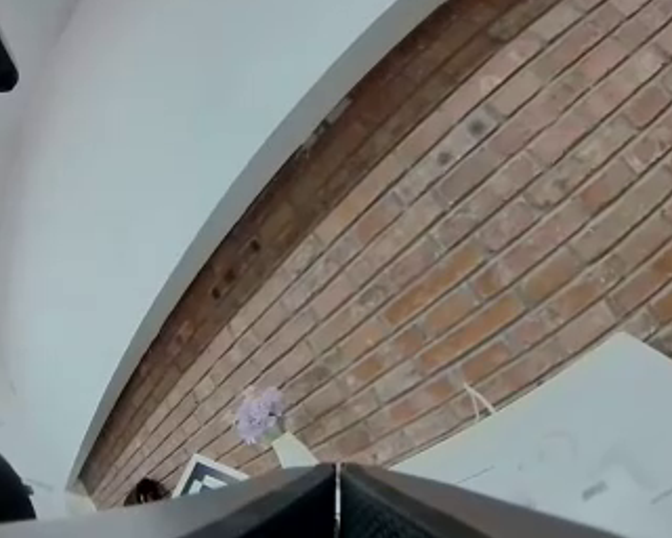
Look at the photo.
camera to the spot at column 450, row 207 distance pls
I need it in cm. 59.1 cm.
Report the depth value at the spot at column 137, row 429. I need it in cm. 114.3 cm.
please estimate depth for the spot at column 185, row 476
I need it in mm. 243 mm.
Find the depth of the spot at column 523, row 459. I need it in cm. 34.9 cm.
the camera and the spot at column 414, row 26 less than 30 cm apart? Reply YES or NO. NO.
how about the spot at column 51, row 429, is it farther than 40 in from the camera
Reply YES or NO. YES.
